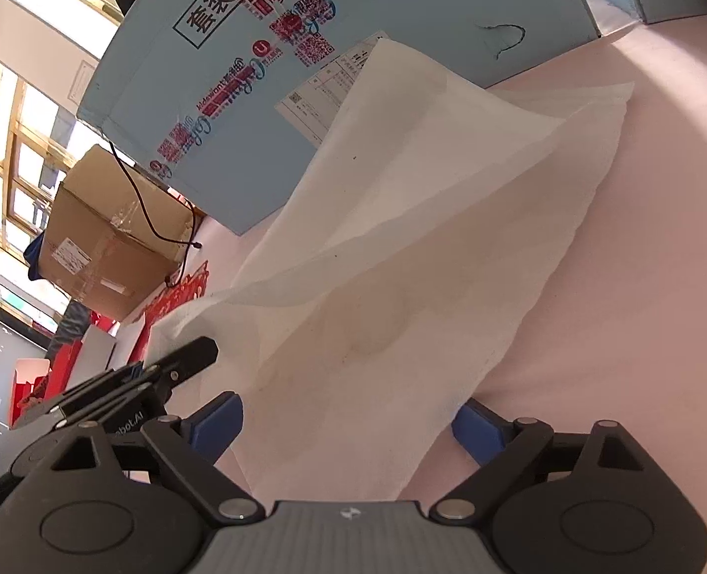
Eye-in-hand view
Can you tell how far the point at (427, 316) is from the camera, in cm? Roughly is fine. 17
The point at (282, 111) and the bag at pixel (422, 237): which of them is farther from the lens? point at (282, 111)
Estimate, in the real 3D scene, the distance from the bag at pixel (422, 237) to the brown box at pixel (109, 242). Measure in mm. 620
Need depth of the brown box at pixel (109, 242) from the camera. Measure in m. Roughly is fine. 0.58
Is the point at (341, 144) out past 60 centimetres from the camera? No.
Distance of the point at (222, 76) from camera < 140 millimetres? No.
